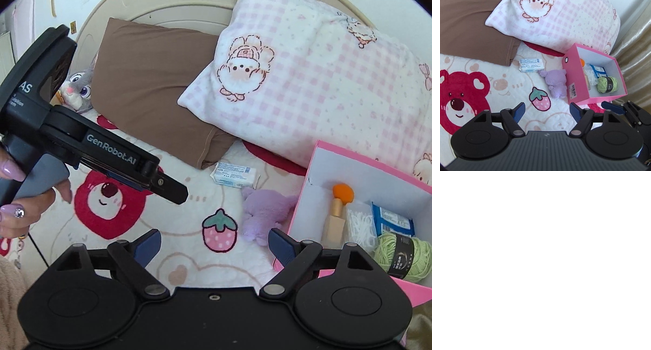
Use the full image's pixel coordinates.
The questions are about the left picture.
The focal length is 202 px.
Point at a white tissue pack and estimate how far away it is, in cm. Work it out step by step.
Position in the image: (234, 175)
Endpoints: (212, 171), (257, 180)
Size in the image = √((257 - 212)² + (180 - 171)²) = 46 px
True size ≈ 9.0 cm
Distance from the camera = focal length · true size / size in the image = 202 · 9.0 / 46 = 39.5 cm
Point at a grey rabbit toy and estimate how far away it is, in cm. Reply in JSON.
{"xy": [80, 88], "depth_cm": 61.9}
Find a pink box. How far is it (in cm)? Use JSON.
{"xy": [321, 159], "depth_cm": 32.6}
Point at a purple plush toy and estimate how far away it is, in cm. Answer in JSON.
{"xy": [266, 211], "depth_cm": 31.5}
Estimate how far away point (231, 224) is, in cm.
34.3
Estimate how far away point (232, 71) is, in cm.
34.1
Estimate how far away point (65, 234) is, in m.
0.34
